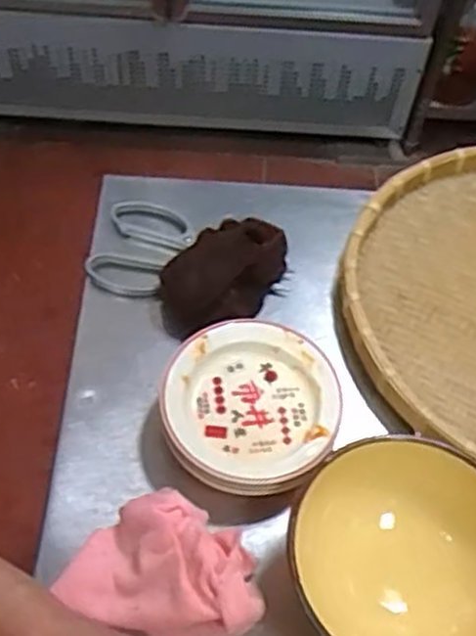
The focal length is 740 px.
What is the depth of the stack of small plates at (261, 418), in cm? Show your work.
Endpoints: (159, 407), (342, 407)
Physical span ≈ 16.6 cm
Apparent span = 342 - 159 = 183 px
Distance = focal length * physical span / apparent span = 740 * 16.6 / 183 = 67.1 cm
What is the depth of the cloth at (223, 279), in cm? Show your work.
Endpoints: (160, 273), (285, 273)
Physical span ≈ 12.7 cm
Apparent span = 285 - 160 = 125 px
Distance = focal length * physical span / apparent span = 740 * 12.7 / 125 = 75.2 cm
